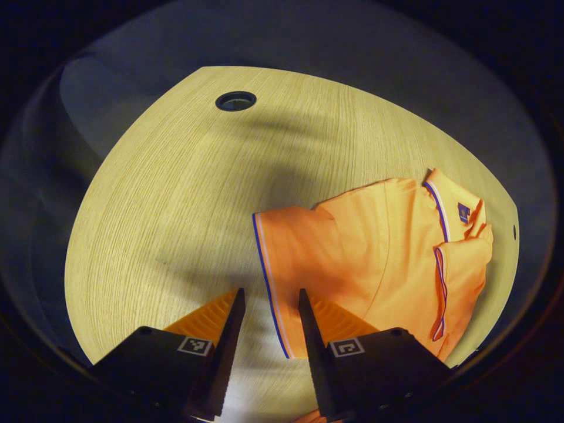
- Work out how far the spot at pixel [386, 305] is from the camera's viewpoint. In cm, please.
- 14.0 cm
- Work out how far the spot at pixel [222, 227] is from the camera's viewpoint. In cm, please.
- 15.8 cm
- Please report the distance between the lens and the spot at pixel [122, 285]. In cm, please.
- 12.9 cm
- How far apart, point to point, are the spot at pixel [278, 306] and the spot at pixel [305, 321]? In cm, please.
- 3.9 cm
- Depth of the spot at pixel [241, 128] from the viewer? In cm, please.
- 19.1 cm
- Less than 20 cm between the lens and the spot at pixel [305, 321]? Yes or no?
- yes
